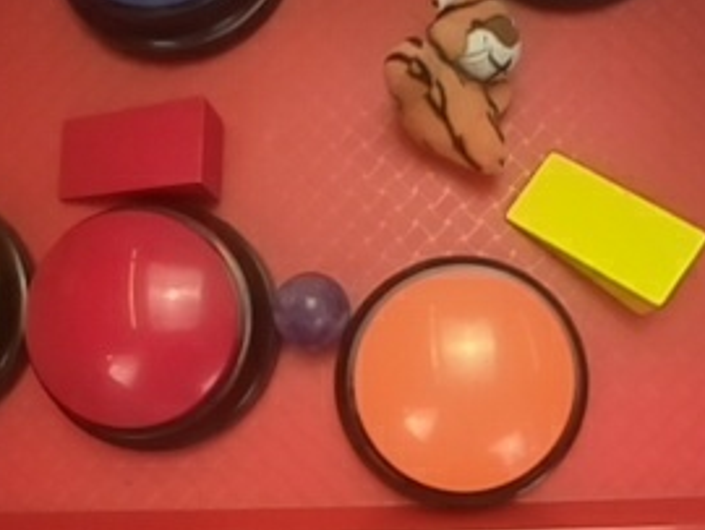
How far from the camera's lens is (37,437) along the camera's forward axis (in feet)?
1.02

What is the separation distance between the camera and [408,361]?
0.879ft

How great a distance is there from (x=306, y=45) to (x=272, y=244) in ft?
0.25

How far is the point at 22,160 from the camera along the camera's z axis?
33.5cm

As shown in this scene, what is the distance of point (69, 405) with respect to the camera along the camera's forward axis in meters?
0.29

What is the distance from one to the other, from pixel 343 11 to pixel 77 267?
0.439ft

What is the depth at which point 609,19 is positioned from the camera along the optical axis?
32.3cm

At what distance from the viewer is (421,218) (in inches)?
12.35

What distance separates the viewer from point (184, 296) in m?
0.29

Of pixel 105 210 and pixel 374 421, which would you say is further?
pixel 105 210

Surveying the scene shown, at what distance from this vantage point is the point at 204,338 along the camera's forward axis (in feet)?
0.94

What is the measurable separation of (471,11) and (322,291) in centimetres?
10.4

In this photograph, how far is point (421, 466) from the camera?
0.863 ft

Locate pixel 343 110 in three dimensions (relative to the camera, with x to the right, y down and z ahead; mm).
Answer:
(-3, -56, 326)

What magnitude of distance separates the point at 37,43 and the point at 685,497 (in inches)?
11.38

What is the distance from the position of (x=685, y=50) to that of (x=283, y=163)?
0.15m

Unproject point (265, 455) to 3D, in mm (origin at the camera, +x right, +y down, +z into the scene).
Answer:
(-31, 66, 301)

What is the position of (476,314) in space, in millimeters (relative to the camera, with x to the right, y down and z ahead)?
(38, 15, 267)

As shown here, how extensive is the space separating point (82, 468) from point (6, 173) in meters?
0.11
